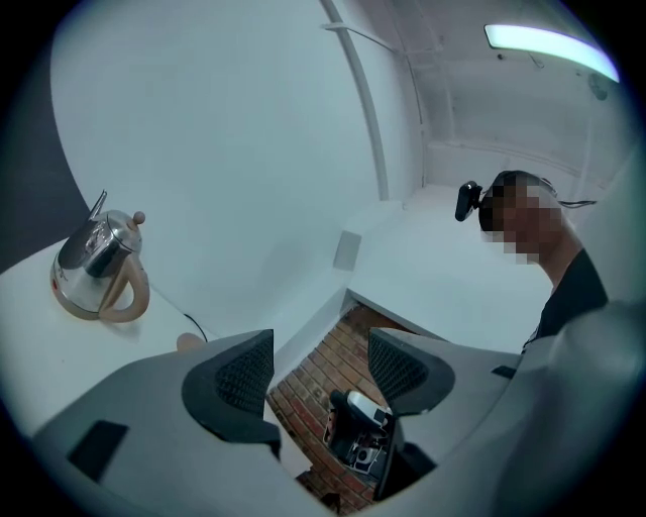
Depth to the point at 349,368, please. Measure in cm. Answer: I'd say 62.5 cm.
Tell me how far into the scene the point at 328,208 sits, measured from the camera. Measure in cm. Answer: I'd estimate 77.6 cm.
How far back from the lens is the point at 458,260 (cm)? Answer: Maybe 69.3 cm.
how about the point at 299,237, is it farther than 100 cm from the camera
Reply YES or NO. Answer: NO
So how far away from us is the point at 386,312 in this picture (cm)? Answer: About 68.3 cm from the camera.
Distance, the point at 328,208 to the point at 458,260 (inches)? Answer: I get 31.3 in.
